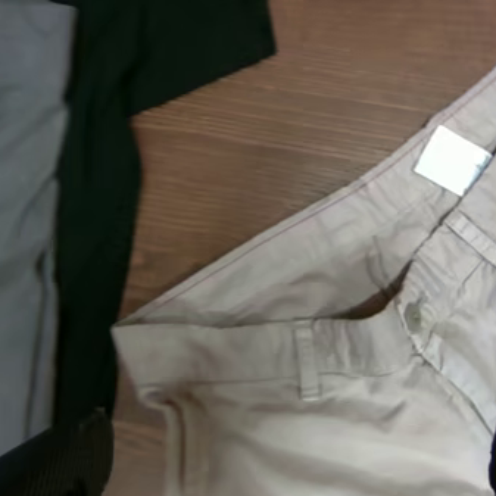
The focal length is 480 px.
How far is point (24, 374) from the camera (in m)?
0.295
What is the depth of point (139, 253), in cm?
34.3
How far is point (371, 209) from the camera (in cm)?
34.5
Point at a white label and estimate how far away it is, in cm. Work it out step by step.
Location: (455, 159)
Opposite edges: (426, 147), (477, 176)
Span in pixels = sqrt((477 - 426)^2 + (176 - 147)^2) = 59 px
Physical span ≈ 4.3 cm
Depth = focal length * physical span / span in pixels = 480 * 4.3 / 59 = 35.0 cm
